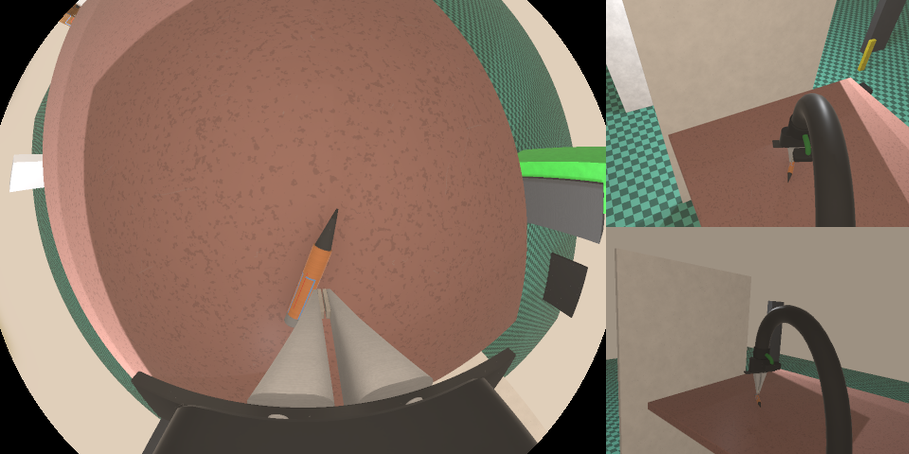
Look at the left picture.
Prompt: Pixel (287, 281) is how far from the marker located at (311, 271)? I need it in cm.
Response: around 3.1 centimetres

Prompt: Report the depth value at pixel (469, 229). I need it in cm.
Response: around 15.7 centimetres

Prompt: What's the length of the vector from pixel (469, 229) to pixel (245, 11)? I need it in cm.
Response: around 33.6 centimetres

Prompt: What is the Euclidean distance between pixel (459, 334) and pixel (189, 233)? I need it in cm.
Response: around 35.1 centimetres

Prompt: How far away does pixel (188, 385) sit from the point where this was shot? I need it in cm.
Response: around 21.6 centimetres

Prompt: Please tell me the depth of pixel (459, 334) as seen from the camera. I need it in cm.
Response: around 18.5 centimetres

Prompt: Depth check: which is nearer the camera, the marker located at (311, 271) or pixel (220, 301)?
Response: the marker located at (311, 271)

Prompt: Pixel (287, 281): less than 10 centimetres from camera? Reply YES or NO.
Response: NO

